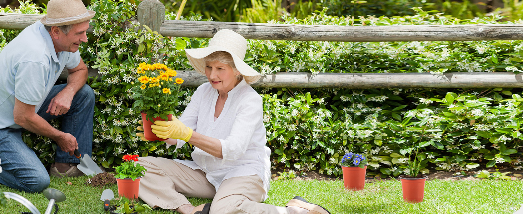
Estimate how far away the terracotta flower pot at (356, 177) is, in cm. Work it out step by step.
Edges: (341, 166), (367, 166)
Actual size ≈ 19.8 cm
Size in the image = 367 - 341 = 26 px
Focal length ≈ 730 px
Depth = focal length · actual size / size in the image = 730 · 19.8 / 26 = 555.9 cm
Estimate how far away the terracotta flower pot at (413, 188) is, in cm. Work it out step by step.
Edges: (398, 177), (427, 177)
Actual size ≈ 19.6 cm
Size in the image = 427 - 398 = 29 px
Depth = focal length · actual size / size in the image = 730 · 19.6 / 29 = 493.4 cm
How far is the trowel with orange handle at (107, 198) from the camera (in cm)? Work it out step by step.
Edges: (113, 191), (104, 209)
Actual size ≈ 12.6 cm
Size in the image = √((113 - 104)² + (209 - 191)²) = 20 px
Depth = focal length · actual size / size in the image = 730 · 12.6 / 20 = 459.9 cm
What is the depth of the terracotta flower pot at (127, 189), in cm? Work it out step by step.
Edges: (116, 178), (141, 178)
Actual size ≈ 15.2 cm
Size in the image = 141 - 116 = 25 px
Depth = focal length · actual size / size in the image = 730 · 15.2 / 25 = 443.8 cm
